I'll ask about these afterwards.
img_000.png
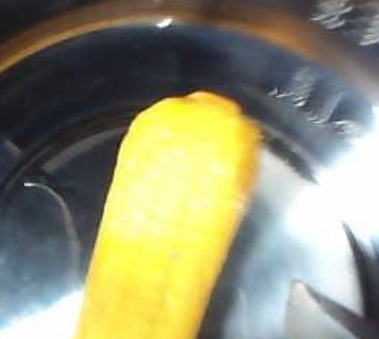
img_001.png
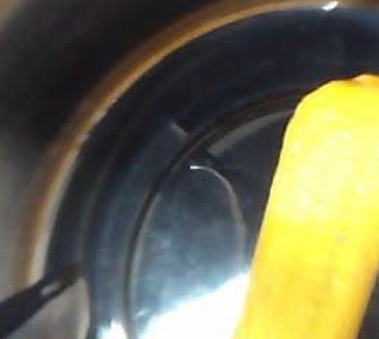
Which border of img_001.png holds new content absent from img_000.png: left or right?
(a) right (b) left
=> b
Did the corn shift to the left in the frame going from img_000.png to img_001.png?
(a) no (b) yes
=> a
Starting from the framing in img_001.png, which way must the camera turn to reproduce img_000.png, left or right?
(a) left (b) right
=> b
